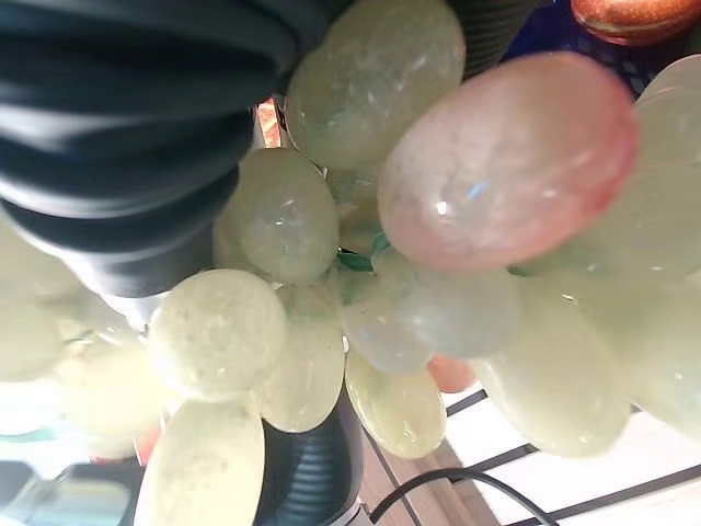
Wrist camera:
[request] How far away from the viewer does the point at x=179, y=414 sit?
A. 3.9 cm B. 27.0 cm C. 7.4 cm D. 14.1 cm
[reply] C
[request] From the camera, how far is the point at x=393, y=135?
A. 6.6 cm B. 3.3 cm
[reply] A
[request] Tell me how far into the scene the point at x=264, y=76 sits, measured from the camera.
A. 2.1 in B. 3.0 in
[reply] A
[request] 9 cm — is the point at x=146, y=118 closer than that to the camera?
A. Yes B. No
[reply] A
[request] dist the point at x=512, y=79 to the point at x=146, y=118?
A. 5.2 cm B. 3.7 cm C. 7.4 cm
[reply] A
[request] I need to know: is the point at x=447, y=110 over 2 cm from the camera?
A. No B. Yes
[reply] B
